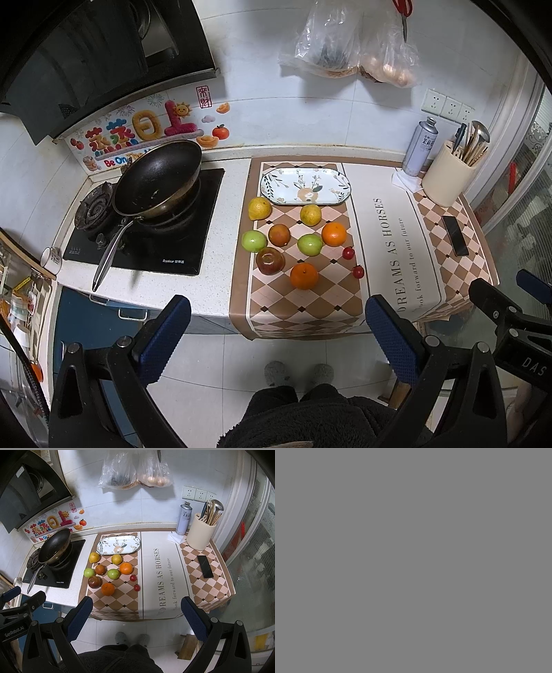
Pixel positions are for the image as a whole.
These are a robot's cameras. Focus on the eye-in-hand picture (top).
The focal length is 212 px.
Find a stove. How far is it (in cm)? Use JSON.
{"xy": [145, 241], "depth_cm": 56.4}
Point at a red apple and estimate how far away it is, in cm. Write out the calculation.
Location: (269, 260)
Opposite edges: (262, 249), (278, 272)
Apparent size = √((278 - 262)² + (272 - 249)²) = 28 px
Actual size ≈ 6.5 cm
Distance = focal length × actual size / apparent size = 212 × 6.5 / 28 = 49.2 cm
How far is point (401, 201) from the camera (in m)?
0.614
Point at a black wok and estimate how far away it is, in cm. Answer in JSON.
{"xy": [157, 179], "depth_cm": 61.8}
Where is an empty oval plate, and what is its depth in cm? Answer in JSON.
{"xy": [305, 186], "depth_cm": 64.7}
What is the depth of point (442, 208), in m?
0.595
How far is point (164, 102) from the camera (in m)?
0.534
